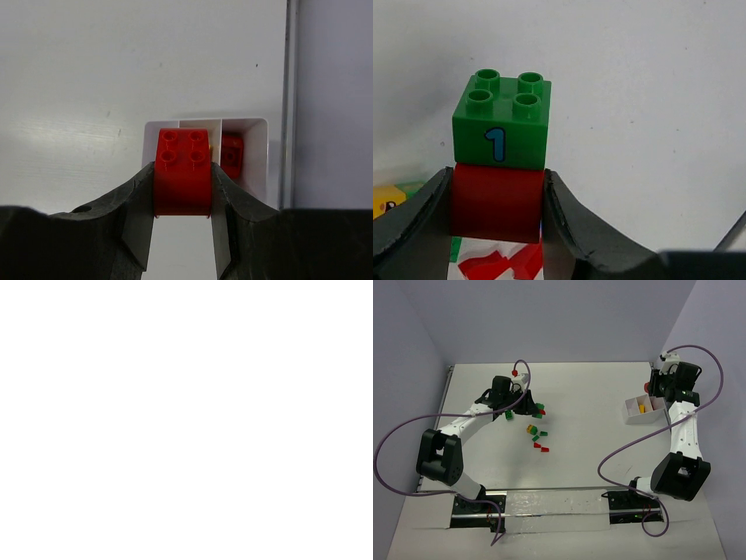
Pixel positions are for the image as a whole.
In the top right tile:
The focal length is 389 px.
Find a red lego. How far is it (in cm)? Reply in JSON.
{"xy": [497, 204], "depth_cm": 12.9}
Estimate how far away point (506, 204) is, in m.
0.129
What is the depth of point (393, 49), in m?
0.252
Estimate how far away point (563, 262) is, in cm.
7.2
